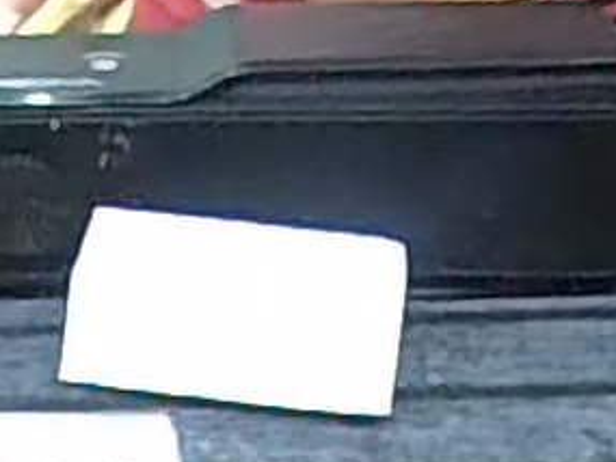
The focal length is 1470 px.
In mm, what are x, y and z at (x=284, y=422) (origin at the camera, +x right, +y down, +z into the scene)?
(-7, 59, 459)

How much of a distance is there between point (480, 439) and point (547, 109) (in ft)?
0.362

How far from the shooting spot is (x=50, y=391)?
18.05 inches

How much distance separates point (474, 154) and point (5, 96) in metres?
0.162

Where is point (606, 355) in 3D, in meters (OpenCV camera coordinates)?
(0.094, 0.040, 0.492)

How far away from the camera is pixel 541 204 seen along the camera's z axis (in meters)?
0.528

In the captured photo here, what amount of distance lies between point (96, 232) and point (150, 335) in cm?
3.7

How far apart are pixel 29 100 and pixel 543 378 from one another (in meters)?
0.186

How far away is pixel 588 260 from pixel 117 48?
0.179m

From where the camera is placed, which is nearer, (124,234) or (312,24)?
(124,234)

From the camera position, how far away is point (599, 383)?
483 mm

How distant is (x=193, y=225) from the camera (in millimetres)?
459

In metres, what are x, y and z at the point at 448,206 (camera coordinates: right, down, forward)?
(0.047, -0.008, 0.520)

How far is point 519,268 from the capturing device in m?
0.529

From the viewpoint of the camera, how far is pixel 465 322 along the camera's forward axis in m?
0.506

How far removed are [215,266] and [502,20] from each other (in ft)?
0.452

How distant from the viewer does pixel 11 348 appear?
1.546 feet

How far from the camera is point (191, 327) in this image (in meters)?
0.459

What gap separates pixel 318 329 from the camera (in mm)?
455
